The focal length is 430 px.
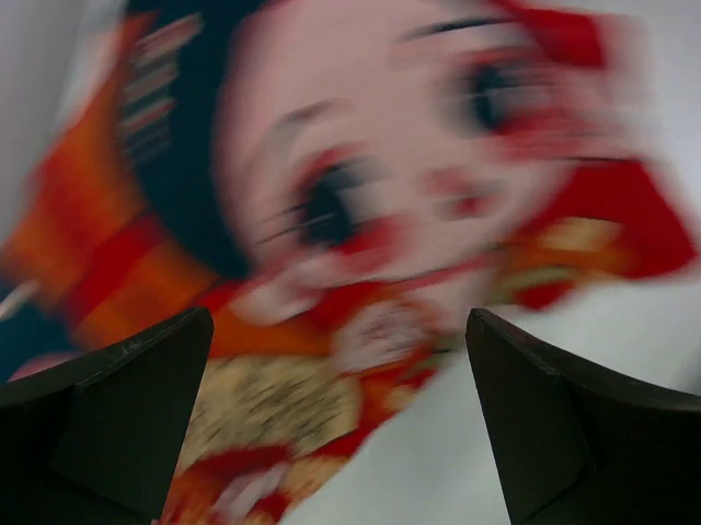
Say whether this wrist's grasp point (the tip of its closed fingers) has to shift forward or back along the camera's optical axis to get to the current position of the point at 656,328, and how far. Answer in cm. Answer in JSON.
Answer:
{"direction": "forward", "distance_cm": 19.1}

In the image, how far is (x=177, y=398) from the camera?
0.123 metres

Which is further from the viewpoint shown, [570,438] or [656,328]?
[656,328]

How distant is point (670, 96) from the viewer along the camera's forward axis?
317 millimetres

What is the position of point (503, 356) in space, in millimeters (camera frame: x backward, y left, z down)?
(-113, -40, 23)

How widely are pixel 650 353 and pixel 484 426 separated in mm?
152

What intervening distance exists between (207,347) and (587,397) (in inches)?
4.67

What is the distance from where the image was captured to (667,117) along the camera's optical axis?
319mm

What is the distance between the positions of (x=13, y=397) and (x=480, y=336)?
116mm

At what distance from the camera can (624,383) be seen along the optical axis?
8.1 centimetres

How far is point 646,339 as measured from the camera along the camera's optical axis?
344mm

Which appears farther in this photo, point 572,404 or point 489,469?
point 489,469

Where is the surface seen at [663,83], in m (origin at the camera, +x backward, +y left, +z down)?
(-0.317, -0.232, -0.139)

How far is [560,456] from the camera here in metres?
0.082

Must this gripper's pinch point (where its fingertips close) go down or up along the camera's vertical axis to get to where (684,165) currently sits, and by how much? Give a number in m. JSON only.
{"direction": "up", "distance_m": 0.094}

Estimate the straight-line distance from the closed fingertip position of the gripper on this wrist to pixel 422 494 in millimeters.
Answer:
360

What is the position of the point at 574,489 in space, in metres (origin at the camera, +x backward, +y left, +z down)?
(-0.077, -0.040, 0.040)

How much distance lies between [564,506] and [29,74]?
0.659m

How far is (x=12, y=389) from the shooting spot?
3.09 inches

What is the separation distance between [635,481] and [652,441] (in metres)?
0.011

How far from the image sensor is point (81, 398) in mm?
80

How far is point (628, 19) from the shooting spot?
12.51 inches

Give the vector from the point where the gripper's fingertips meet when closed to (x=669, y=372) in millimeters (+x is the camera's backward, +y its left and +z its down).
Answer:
(-192, -261, 68)

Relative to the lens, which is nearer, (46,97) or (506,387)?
(506,387)

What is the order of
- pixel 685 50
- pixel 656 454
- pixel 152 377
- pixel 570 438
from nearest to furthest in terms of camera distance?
pixel 656 454, pixel 570 438, pixel 152 377, pixel 685 50

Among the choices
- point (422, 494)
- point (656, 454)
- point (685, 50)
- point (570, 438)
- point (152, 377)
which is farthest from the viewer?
point (422, 494)

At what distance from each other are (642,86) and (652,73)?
11 millimetres
